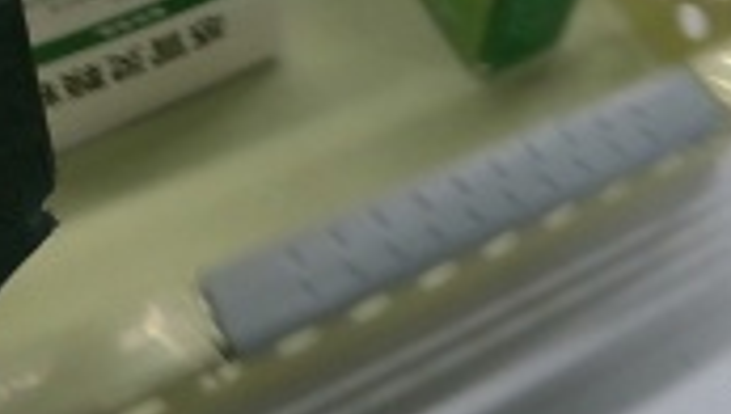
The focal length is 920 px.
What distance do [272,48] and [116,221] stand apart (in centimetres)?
5.5

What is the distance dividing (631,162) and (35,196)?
0.082 metres

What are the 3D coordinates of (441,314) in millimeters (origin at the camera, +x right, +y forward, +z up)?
(17, 205, -23)

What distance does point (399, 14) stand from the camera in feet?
0.782

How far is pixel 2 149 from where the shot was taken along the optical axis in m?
0.082

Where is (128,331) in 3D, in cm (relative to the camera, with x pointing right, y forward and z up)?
(-2.9, 12.0, -1.5)

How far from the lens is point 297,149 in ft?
0.718

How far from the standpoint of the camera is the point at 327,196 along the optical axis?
21.4 centimetres

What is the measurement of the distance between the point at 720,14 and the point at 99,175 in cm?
14.8

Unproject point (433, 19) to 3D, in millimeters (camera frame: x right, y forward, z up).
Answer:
(18, 237, 49)

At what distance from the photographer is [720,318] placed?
209 millimetres

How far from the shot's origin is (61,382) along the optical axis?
11.7 cm

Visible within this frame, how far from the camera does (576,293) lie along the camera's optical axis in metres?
0.210

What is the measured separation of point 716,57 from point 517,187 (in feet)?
0.143

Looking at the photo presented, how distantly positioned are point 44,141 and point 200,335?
3.9 cm

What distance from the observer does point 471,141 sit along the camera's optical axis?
222mm

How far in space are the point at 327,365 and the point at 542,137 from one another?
0.087m

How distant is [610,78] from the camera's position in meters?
0.234
